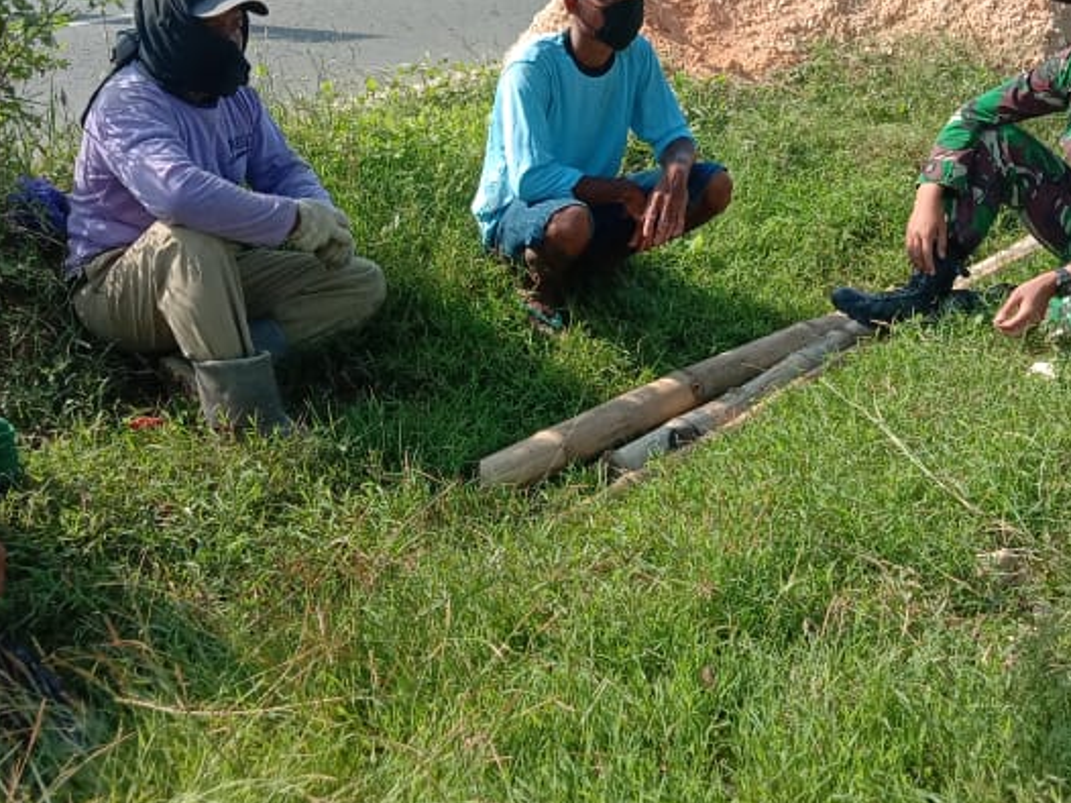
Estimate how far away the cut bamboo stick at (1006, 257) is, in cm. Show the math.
Opposite edges: (968, 274), (1037, 242)
Physical span ≈ 26.9 cm
Apparent span = √((1037 - 968)² + (274 - 242)²) = 76 px
Focal length ≈ 1420 px
Depth = focal length · physical span / apparent span = 1420 · 26.9 / 76 = 502.6 cm
